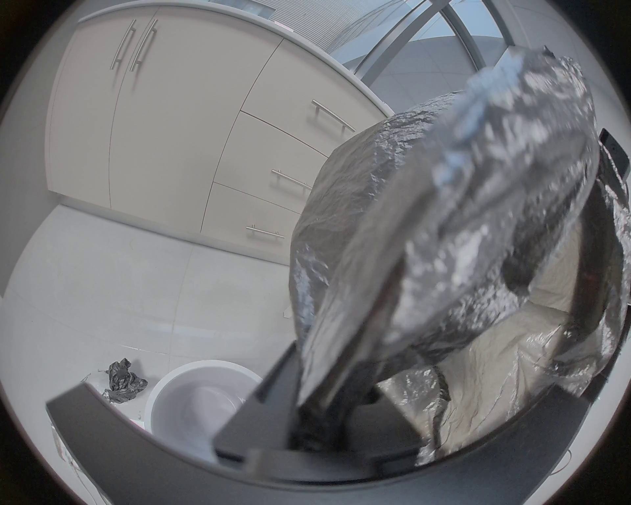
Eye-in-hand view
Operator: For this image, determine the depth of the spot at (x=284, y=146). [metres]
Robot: 0.439 metres
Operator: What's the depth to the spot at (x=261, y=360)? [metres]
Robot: 0.489 metres
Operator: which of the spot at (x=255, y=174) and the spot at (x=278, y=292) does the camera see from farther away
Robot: the spot at (x=278, y=292)
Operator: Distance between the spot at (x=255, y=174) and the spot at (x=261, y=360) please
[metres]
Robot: 0.599 metres
